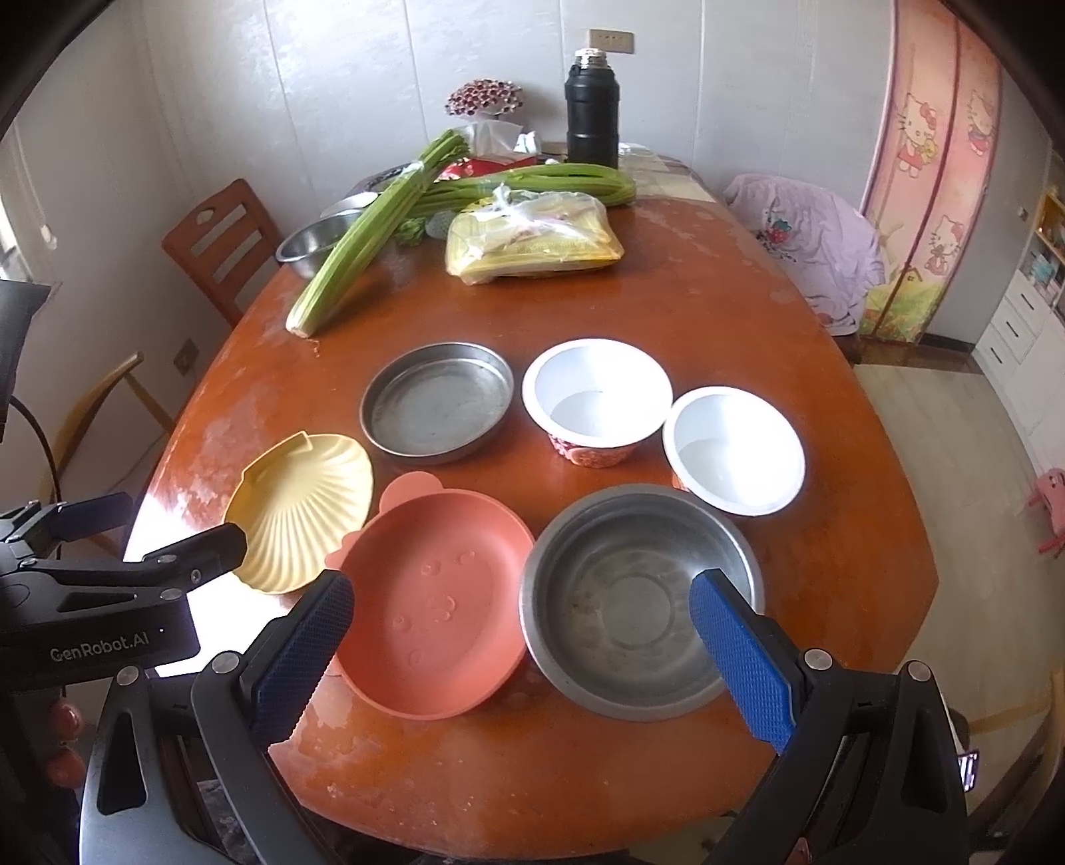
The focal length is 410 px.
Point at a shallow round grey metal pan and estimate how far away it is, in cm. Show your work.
Location: (441, 398)
Edges: (361, 403), (510, 403)
Span in the image = 510 - 361 = 149 px
Physical span: about 13.6 cm
Depth = focal length * physical span / span in the image = 410 * 13.6 / 149 = 37.4 cm
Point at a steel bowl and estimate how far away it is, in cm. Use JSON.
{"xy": [612, 569], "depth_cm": 26.7}
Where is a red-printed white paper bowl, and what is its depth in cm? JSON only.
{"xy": [600, 398], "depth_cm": 34.9}
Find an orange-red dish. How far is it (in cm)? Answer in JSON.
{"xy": [434, 638], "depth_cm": 24.7}
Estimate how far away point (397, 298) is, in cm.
48.0
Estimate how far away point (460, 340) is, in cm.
41.8
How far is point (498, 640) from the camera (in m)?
0.24
